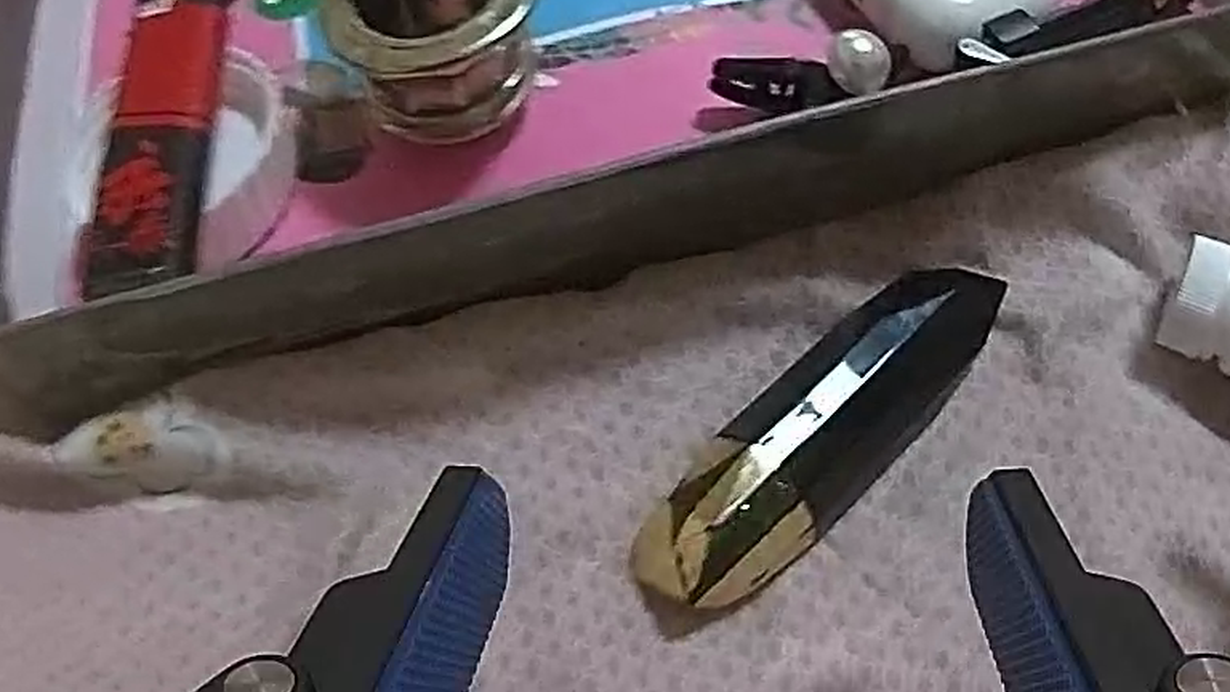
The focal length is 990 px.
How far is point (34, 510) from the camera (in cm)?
14.3
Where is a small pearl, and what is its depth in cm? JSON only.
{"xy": [862, 60], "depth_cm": 19.0}
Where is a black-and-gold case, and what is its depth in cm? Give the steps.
Position in the image: (820, 441)
Endpoints: (770, 385), (874, 483)
Apparent span = √((874 - 770)² + (483 - 385)²) = 143 px
True span ≈ 2.5 cm
Depth = focal length × true span / apparent span = 990 × 2.5 / 143 = 17.3 cm
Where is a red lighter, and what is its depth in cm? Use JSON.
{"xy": [154, 143], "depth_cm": 15.5}
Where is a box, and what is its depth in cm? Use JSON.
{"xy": [602, 205], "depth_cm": 16.4}
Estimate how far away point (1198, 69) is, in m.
0.208
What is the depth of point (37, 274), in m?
0.161
